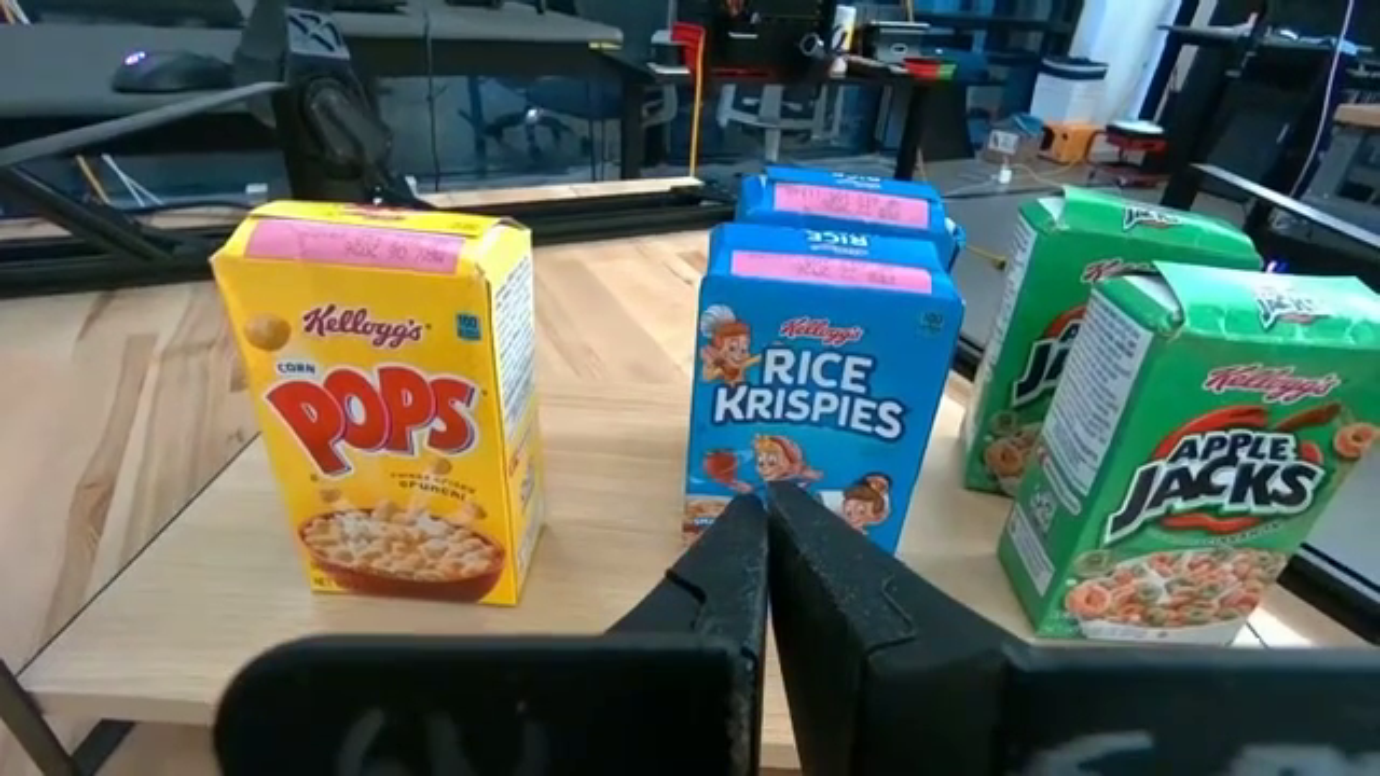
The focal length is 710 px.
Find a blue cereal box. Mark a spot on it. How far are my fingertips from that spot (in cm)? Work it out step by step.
Where the fingertips would meet: at (759, 512), depth ≈ 10.9 cm
Blue cereal box: at (831, 305), depth ≈ 18.7 cm
Forward = object depth − fingertip depth = 18.7 − 10.9 = 7.8 cm
Right of the fingertips ≈ 2.6 cm
Down from the fingertips ≈ -4.1 cm
Distance = √(forward² + right² + down²) = √(7.8² + 2.6² + (-4.1)²) = 9.2 cm
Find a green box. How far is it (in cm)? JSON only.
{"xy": [1210, 432], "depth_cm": 20.3}
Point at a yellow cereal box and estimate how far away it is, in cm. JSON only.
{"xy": [376, 294], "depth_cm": 17.8}
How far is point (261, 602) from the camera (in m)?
0.228
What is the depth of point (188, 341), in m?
0.461
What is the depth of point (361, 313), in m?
0.181
